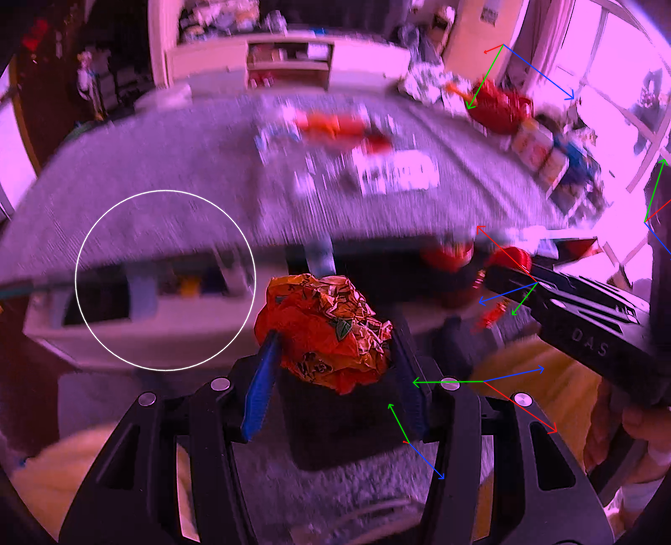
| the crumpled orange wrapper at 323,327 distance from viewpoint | 4.3 inches |
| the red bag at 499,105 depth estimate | 17.5 inches |
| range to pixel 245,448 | 15.3 inches |
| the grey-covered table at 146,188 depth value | 8.7 inches |
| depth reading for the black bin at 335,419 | 10.5 inches |
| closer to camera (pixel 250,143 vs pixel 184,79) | Pixel 250,143 |
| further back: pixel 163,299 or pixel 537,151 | Pixel 537,151 |
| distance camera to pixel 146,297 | 11.6 inches |
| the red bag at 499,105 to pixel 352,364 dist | 27.0 inches |
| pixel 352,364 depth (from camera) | 4.0 inches |
